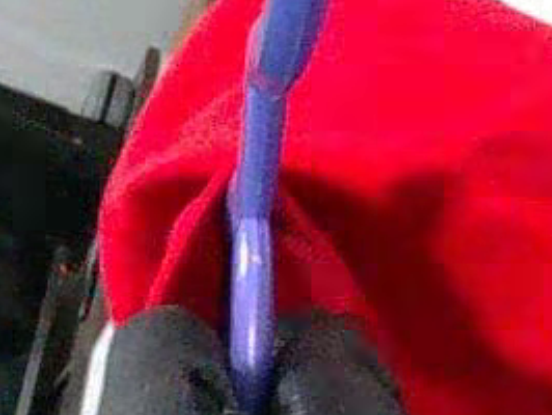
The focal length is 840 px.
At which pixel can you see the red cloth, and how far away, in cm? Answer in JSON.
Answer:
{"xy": [509, 318], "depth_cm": 12.3}

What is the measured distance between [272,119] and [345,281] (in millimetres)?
38

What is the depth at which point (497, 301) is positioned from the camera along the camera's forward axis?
12.3cm

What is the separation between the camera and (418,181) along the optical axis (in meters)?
0.12

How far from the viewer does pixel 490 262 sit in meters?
0.12

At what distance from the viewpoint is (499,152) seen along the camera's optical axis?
4.93 inches

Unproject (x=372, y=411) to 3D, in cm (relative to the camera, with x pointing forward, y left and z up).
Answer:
(7.1, -0.8, -1.7)

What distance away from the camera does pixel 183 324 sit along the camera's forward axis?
0.270 feet

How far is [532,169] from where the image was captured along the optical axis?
12.6cm

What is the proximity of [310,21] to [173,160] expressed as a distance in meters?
0.04

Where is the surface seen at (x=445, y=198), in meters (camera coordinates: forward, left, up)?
(0.122, -0.024, 0.001)

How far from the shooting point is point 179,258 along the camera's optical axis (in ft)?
0.34

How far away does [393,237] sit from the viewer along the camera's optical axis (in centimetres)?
12.3

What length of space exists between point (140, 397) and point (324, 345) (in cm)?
2.0
